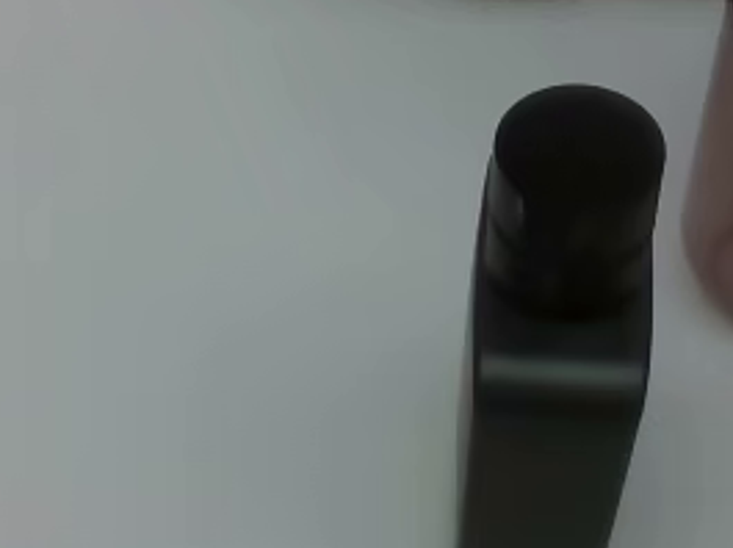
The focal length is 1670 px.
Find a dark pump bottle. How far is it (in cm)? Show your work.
Pixel: (560, 278)
Edge pixels: (469, 348), (649, 362)
Span in pixels = √((649 - 469)² + (362 - 348)²) = 181 px
Physical span ≈ 3.4 cm
Distance from the camera = focal length · physical span / span in pixels = 1670 · 3.4 / 181 = 31.4 cm
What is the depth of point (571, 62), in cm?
49.4
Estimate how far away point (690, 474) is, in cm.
41.1
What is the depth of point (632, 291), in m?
0.317
